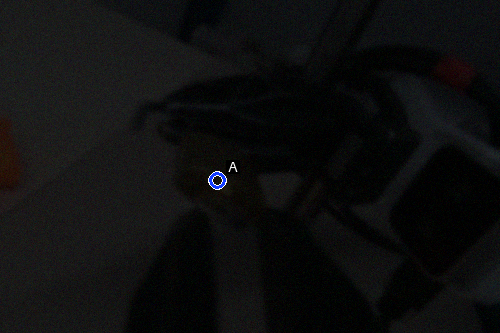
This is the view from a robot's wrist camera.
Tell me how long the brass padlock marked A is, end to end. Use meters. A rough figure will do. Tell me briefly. Somewhere around 0.03 metres.
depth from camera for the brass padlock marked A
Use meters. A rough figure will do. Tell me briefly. Roughly 0.09 metres from the viewpoint.
